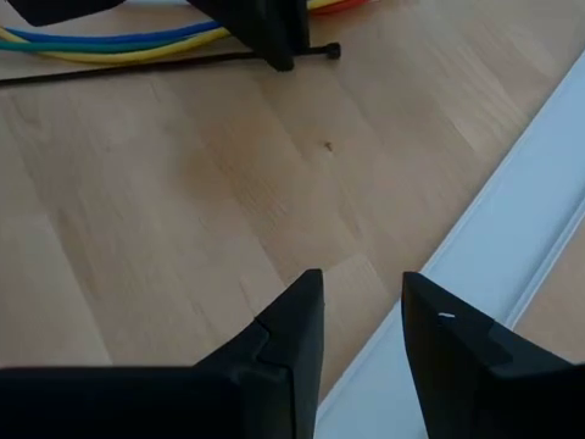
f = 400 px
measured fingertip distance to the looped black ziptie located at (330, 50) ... 0.18 m.
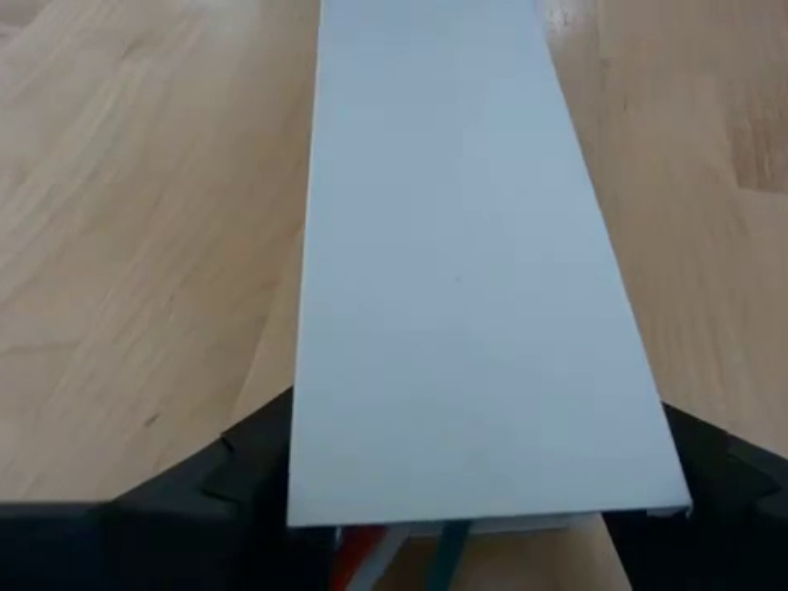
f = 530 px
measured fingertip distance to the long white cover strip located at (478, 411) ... 0.04 m.
